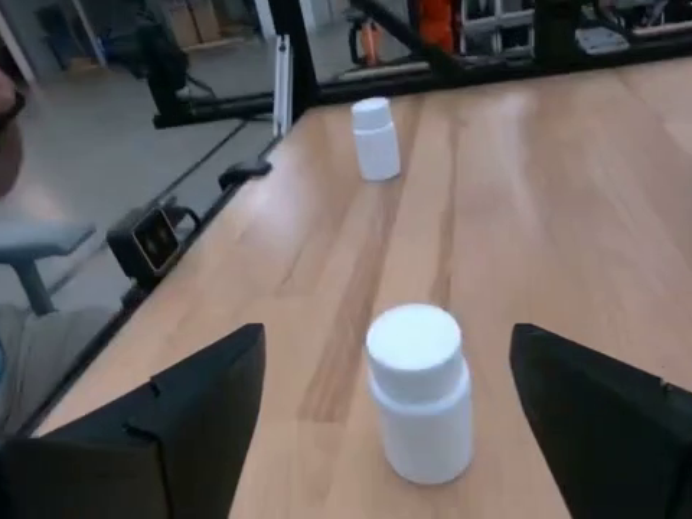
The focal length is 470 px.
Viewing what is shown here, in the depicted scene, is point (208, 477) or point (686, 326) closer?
point (208, 477)

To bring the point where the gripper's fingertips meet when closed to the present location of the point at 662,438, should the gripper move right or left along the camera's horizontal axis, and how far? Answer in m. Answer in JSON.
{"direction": "right", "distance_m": 0.032}

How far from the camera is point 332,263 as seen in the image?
358 millimetres

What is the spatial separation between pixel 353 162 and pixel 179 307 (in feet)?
0.841

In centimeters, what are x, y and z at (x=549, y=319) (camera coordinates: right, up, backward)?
(11.6, -3.4, -26.7)

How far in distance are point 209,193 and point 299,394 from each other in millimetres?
367

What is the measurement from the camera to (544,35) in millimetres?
616

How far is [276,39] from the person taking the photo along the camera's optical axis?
2.254 ft

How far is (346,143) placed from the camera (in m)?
0.573

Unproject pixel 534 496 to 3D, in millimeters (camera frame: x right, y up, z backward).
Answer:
(76, -96, -188)

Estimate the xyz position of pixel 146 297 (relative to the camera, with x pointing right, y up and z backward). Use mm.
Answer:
(-157, -30, -366)

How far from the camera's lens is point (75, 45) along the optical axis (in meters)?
4.614

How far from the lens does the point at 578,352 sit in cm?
8.7

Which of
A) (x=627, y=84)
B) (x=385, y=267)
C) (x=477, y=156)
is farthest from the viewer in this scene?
(x=627, y=84)

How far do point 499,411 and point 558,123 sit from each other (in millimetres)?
380

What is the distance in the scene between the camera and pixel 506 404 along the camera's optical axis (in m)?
0.226

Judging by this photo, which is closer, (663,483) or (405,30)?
(663,483)

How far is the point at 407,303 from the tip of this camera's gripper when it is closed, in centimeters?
19.6

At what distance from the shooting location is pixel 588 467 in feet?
0.257

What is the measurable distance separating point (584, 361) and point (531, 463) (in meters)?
0.141

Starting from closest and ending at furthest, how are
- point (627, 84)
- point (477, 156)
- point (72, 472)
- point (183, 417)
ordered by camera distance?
point (72, 472) → point (183, 417) → point (477, 156) → point (627, 84)

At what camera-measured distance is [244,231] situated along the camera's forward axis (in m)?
0.429

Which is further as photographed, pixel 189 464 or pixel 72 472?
pixel 189 464

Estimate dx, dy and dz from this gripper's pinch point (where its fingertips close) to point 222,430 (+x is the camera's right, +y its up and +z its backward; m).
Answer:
(-0.031, -0.010, 0.029)

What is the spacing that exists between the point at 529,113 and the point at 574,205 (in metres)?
0.219

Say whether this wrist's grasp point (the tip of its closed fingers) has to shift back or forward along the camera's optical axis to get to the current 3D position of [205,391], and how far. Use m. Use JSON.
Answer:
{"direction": "back", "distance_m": 0.036}

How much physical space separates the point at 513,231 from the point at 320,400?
0.193 m
